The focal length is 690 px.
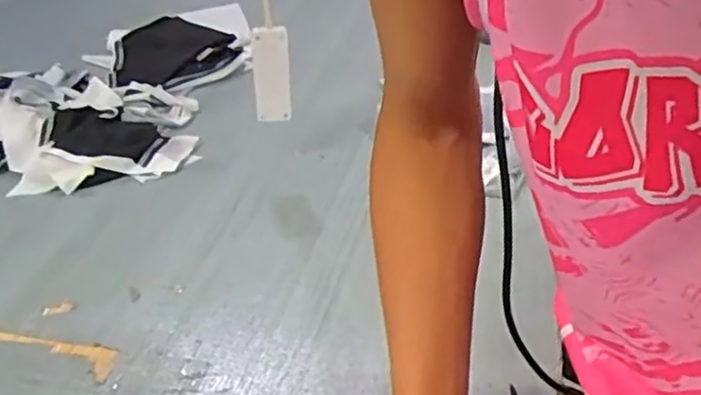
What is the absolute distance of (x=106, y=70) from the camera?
1257 mm

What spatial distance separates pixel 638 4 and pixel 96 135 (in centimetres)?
89.3

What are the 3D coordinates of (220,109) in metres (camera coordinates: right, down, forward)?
(-0.209, -0.142, 1.110)

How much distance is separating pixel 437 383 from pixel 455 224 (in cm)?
9.4

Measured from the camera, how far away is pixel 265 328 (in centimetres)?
67.5

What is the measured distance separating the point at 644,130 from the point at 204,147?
82.2 centimetres

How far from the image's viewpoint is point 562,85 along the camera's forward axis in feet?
0.804

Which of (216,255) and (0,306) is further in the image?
(216,255)

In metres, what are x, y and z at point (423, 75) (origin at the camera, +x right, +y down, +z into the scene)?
(0.039, -0.066, 0.370)

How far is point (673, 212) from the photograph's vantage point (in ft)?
0.807

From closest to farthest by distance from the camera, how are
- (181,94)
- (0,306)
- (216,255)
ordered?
(0,306) → (216,255) → (181,94)

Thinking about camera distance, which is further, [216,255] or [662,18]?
[216,255]

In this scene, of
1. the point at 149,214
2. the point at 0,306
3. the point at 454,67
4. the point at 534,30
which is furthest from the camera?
the point at 149,214

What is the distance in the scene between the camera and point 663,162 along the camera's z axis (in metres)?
0.234

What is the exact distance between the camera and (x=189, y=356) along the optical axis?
648mm

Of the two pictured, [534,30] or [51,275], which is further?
[51,275]

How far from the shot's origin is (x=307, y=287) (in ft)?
2.385

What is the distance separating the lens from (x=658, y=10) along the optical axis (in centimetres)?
20.3

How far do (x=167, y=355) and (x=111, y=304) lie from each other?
0.317 feet

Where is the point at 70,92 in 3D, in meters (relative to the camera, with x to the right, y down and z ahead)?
(-0.441, -0.166, 1.086)

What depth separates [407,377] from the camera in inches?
15.83

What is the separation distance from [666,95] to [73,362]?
0.591 m

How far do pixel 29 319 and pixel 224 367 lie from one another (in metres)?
0.219
